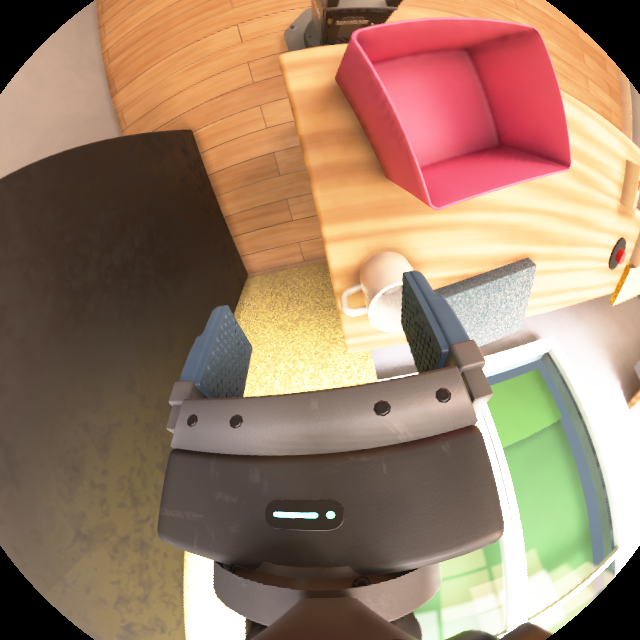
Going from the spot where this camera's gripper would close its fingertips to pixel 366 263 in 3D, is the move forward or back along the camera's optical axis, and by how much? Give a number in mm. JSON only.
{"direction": "forward", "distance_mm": 216}

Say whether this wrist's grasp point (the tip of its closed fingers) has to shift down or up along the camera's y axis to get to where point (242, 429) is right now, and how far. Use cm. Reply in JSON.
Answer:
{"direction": "down", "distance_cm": 3.6}

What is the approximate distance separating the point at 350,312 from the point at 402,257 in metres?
0.118

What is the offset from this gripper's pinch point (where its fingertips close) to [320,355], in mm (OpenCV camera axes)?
(3, 113, 591)

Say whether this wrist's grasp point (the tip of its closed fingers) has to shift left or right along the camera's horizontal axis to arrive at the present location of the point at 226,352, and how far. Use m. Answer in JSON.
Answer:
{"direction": "left", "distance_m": 0.047}

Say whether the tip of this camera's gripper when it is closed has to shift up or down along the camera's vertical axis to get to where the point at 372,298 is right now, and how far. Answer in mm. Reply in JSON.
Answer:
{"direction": "up", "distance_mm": 24}

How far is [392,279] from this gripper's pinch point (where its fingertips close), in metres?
0.186

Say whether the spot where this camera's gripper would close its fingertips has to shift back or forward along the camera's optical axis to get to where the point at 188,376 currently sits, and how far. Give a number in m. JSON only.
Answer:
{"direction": "back", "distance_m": 0.042}

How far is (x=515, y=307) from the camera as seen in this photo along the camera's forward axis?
38.9cm

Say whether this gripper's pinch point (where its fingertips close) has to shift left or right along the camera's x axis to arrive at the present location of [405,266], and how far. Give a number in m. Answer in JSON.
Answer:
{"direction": "right", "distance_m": 0.120}

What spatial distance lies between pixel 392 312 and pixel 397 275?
0.087 m

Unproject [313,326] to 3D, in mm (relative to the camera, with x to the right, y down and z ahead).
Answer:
(-23, 23, 820)

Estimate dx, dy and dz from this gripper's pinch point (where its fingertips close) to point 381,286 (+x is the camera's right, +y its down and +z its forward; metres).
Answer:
(0.079, -0.039, 0.158)

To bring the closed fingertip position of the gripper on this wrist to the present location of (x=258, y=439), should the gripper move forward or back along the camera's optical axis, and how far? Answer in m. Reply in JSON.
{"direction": "back", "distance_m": 0.072}

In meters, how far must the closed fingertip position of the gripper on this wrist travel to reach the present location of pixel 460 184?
0.191

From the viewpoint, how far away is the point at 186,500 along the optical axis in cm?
4.6

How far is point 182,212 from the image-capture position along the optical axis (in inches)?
25.15

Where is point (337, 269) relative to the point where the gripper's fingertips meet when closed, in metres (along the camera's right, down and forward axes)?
(0.029, -0.076, 0.234)

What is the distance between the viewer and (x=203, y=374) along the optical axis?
91 millimetres
